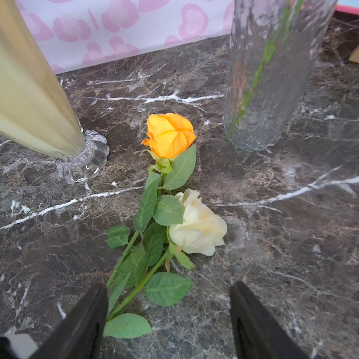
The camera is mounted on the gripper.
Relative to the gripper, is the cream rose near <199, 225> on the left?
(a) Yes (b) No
(b) No
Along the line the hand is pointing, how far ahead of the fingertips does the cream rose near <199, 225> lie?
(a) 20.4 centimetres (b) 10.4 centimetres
(b) 10.4 centimetres
